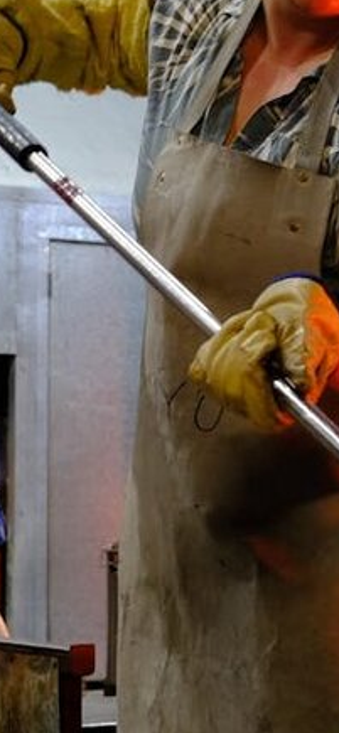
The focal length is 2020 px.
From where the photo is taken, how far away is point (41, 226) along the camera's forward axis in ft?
31.3

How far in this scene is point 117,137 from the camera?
379 inches

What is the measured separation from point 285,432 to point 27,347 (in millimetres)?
7037

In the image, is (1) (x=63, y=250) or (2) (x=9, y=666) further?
(1) (x=63, y=250)

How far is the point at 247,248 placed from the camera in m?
2.53

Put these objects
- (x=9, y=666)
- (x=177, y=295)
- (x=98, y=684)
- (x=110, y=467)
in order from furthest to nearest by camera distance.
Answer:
1. (x=110, y=467)
2. (x=98, y=684)
3. (x=9, y=666)
4. (x=177, y=295)

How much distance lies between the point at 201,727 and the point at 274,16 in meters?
0.93

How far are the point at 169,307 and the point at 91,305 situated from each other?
703cm

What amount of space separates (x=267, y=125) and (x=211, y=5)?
0.33m

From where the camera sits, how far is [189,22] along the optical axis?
2.85 meters

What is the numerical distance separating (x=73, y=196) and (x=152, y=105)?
184 millimetres

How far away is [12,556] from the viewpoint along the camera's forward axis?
9.25 metres

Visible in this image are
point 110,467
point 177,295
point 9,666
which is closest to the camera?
point 177,295

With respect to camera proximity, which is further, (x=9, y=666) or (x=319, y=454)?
(x=9, y=666)

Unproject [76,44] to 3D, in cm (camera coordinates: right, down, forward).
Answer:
(-14, -50, 312)

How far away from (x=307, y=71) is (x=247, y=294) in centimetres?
30

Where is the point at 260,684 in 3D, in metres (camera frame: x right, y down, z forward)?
(0.11, 0.39, 2.50)

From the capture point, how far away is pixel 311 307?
2.20 metres

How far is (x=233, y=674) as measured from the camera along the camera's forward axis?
2.53 meters

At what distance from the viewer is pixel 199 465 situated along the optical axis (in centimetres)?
253

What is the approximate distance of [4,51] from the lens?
3.09 metres

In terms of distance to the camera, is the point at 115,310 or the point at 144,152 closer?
the point at 144,152

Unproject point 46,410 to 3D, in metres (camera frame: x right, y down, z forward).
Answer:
(-0.57, 0.20, 9.43)
